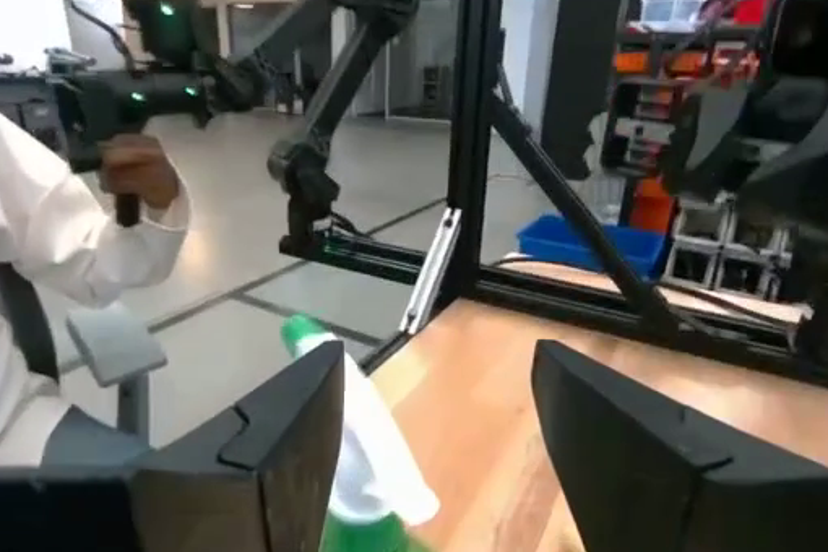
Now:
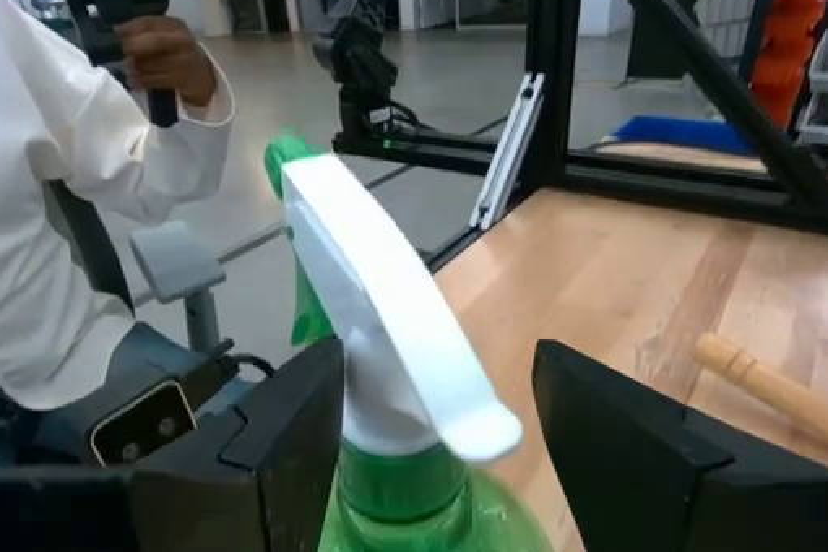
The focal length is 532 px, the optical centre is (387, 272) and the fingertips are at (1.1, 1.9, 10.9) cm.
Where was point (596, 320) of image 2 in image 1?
[499, 415]
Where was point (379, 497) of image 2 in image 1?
[351, 549]
